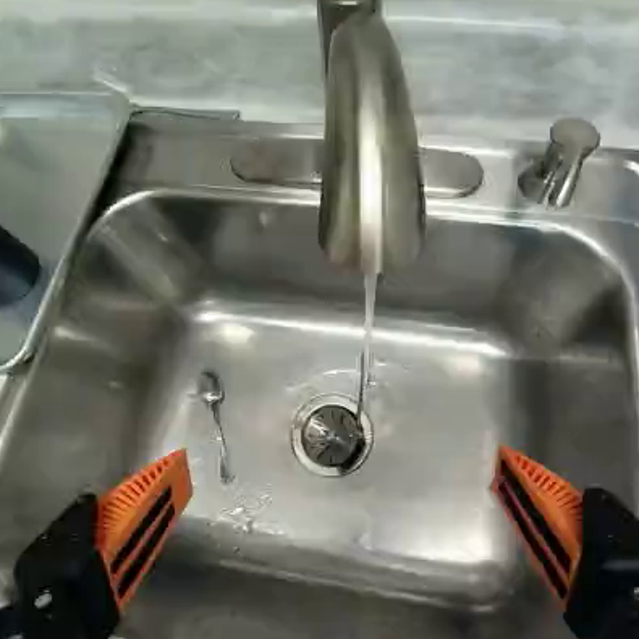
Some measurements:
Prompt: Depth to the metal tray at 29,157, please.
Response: It's about 43.7 centimeters away.

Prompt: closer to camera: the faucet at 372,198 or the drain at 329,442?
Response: It looks like the faucet is nearer.

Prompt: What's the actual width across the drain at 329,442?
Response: It's about 11.0 centimeters across.

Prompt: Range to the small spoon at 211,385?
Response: Roughly 55.5 centimeters.

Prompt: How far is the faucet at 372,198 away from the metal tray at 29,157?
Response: approx 48.8 centimeters

